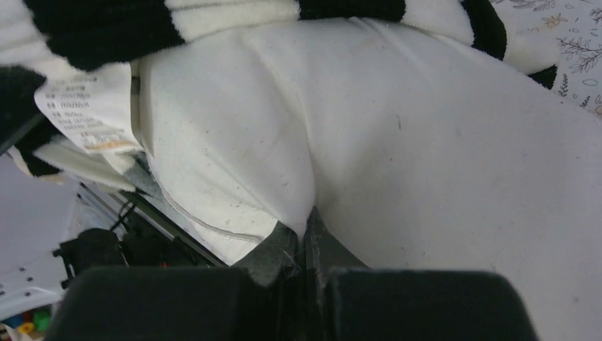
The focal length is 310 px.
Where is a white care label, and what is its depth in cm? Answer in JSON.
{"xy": [85, 106], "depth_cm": 16.7}
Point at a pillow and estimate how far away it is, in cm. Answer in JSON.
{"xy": [426, 141], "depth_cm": 17.1}
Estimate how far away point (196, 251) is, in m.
0.513
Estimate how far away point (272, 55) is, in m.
0.163
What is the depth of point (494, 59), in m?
0.195
